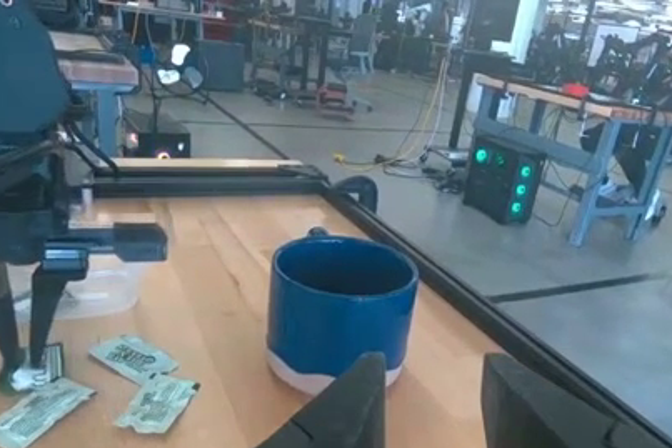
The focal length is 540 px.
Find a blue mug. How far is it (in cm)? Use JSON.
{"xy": [342, 277], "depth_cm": 41.5}
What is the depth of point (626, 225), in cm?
365.8
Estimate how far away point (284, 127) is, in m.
4.277
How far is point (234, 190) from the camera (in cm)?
72.9
